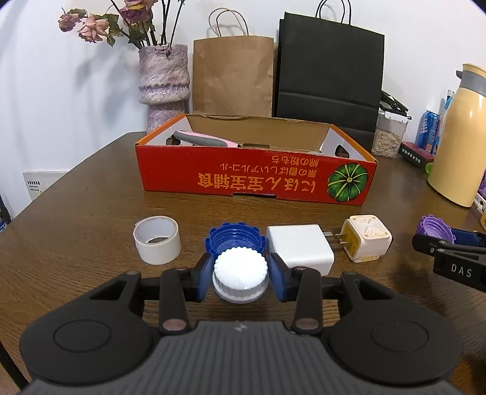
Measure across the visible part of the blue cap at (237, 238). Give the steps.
Actual size ≈ 5.2 cm
Opposite edges: (204, 243), (261, 235)
Size in the image = √((261 − 204)² + (243 − 235)²) = 58 px
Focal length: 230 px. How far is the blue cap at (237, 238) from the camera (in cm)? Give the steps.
Depth = focal length × actual size / size in the image = 230 × 5.2 / 58 = 20.6 cm
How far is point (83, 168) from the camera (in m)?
0.381
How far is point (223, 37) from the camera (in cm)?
44.6
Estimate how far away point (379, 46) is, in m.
0.361
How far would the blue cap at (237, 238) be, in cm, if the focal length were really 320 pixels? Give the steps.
Depth = focal length × actual size / size in the image = 320 × 5.2 / 58 = 28.7 cm
